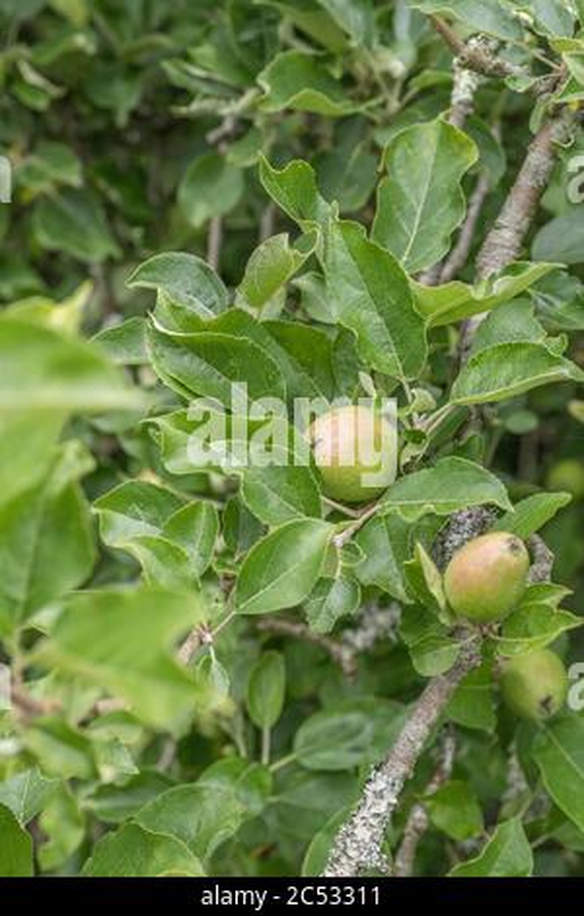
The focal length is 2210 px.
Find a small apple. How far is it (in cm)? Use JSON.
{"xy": [353, 453], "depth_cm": 91.5}
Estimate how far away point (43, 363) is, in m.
0.65
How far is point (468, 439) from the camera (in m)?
0.98
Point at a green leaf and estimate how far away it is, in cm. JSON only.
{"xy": [129, 649], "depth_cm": 70.7}
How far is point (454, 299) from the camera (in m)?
0.92
